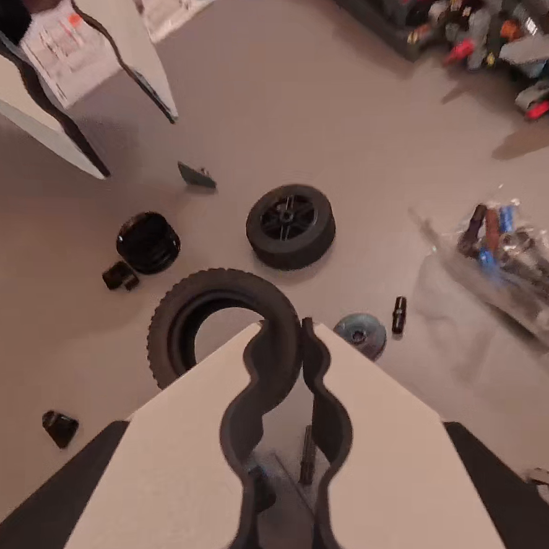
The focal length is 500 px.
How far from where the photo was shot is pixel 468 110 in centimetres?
27.5

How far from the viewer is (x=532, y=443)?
17.4 cm

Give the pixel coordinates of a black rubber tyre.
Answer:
(207, 325)

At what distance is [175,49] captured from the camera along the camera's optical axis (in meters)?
0.38

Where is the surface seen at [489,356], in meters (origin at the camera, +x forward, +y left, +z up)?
(0.197, -0.088, -0.035)

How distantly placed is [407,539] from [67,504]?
0.170 ft

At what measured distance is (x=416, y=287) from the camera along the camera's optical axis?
0.23 metres

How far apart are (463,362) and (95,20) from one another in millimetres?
200

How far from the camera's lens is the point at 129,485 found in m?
0.07

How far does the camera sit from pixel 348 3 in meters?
0.34

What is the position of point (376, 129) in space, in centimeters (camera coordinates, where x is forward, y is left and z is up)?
(28.6, -5.5, 7.2)

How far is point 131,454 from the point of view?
82 millimetres

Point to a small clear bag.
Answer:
(528, 280)

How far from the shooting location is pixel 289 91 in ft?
1.06

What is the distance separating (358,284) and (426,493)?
16.5 cm
